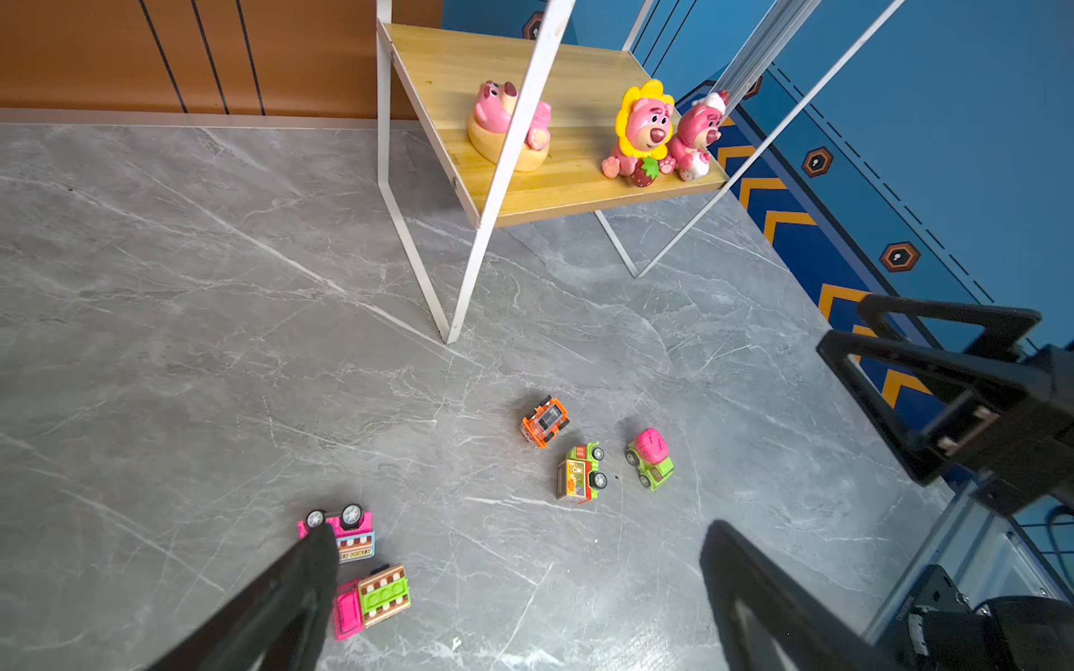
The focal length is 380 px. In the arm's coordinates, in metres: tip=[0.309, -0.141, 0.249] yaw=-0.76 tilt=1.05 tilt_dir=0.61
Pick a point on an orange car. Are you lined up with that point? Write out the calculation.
Orange car: at (546, 420)
Where the gripper would land if it went straight down: (415, 567)
Error right in the image ≈ 0.099 m
Error up in the image ≈ 0.106 m
Image right, in the arm's axes = (cos(yaw), sin(yaw)) = (cos(-0.76), sin(-0.76)) = (0.725, -0.689)
Image up, in the arm's axes = (-sin(yaw), cos(yaw)) = (0.689, 0.725)
Move = error right * image right + error up * image up = 0.099 * (0.725, -0.689) + 0.106 * (0.689, 0.725) = (0.145, 0.009) m
Target = tip + move = (0.309, -0.141) + (0.145, 0.009) = (0.454, -0.132) m
Distance to move = sqrt(0.145^2 + 0.009^2) = 0.145 m
Lined up (within 0.02 m)? 0.145 >= 0.02, so no
